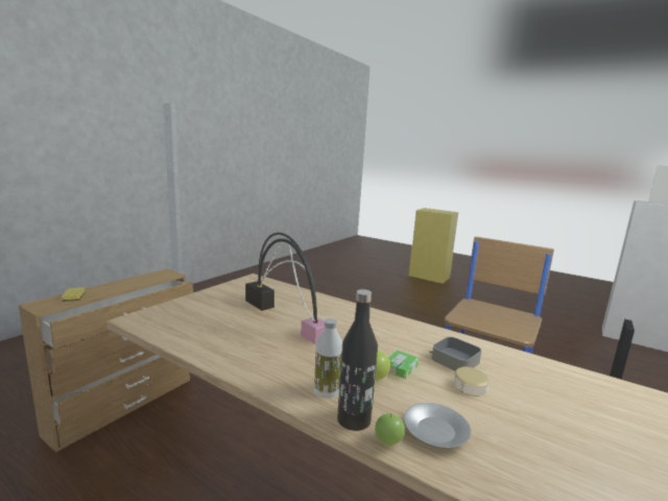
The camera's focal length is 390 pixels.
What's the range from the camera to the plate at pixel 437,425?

Roughly 853 mm.

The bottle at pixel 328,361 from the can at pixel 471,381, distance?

It's about 370 mm.

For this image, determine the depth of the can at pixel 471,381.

Maybe 972 mm.

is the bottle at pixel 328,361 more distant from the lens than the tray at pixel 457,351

no

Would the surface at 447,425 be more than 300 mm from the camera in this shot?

yes

